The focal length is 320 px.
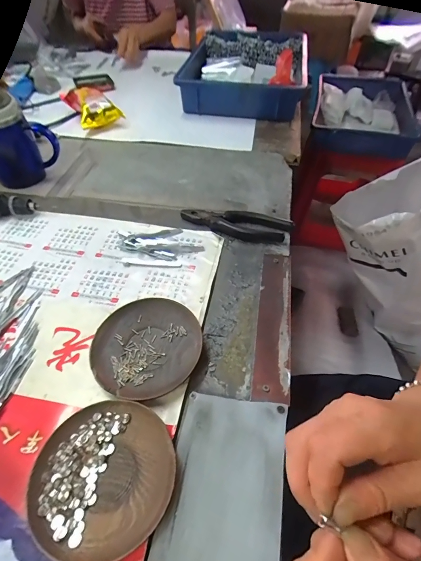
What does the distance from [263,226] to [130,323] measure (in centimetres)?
24.6

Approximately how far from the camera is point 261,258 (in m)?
0.43

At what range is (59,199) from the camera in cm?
54.1

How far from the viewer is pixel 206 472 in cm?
26.4

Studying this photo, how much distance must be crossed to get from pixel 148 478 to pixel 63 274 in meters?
0.28

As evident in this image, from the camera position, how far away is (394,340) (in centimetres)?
102.0

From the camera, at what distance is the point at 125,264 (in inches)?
17.21

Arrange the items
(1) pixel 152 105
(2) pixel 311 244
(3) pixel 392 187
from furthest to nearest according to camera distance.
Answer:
(2) pixel 311 244
(1) pixel 152 105
(3) pixel 392 187

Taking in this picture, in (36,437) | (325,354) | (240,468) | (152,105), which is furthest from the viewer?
(152,105)

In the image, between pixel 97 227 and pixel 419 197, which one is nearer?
pixel 97 227

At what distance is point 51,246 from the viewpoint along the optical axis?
468 millimetres

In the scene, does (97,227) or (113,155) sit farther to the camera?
(113,155)

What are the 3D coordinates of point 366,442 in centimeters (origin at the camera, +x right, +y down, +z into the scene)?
(8.7, 9.1, 17.7)

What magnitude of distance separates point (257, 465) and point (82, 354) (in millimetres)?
211

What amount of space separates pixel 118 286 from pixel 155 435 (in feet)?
0.65

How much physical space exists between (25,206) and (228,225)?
12.63 inches

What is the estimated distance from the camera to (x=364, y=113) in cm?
114.5

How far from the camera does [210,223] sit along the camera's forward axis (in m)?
0.48

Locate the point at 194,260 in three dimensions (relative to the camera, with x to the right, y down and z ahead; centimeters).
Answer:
(-2.1, -2.7, 43.8)

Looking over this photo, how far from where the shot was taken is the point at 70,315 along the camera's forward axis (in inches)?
15.15

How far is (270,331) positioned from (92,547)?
0.802 ft

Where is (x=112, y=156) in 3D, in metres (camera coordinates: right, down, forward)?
(-0.198, -0.250, 0.642)

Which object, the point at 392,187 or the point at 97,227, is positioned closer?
the point at 97,227
